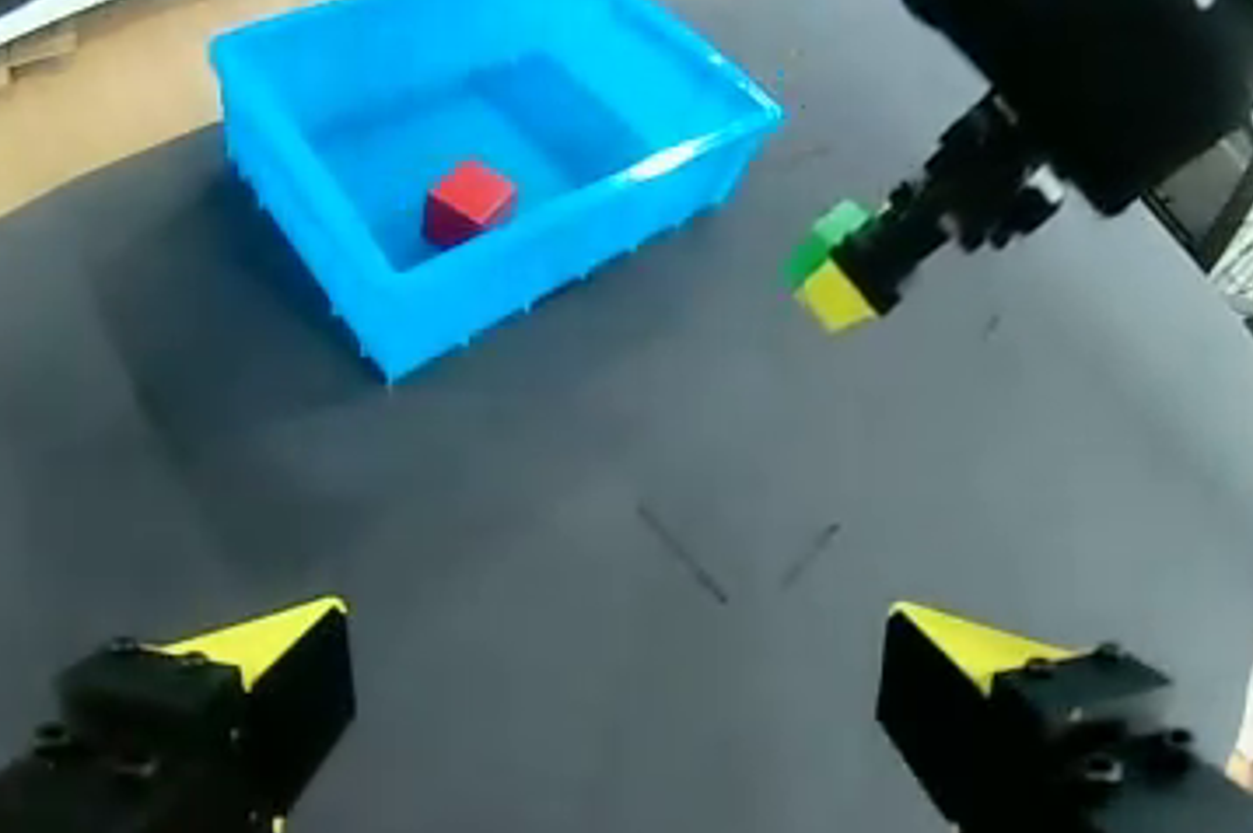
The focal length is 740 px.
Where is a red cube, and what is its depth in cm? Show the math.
Position in the image: (470, 201)
Edges: (427, 238), (498, 176)
Apparent size = √((498 - 427)² + (238 - 176)²) = 94 px
Physical size ≈ 4.2 cm
Distance from the camera = focal length × physical size / apparent size = 740 × 4.2 / 94 = 33.1 cm
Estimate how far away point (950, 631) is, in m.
0.091
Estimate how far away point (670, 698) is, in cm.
24.8
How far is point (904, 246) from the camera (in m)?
0.204
